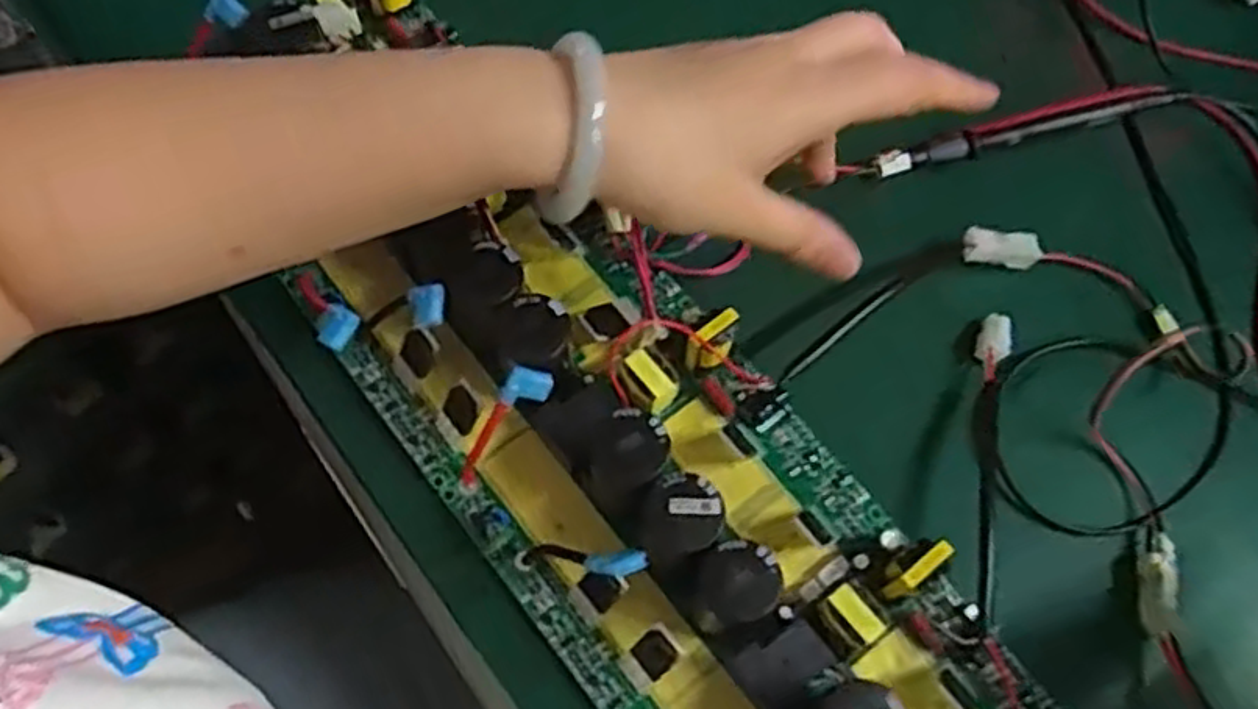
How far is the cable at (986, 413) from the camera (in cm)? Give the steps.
Edges: (990, 313), (988, 627)
True size ≈ 13.3 cm
Apparent size = √((990 − 988)² + (627 − 313)²) = 314 px
Focal length ≈ 960 px
Distance = focal length × true size ÷ apparent size = 960 × 13.3 ÷ 314 = 40.7 cm
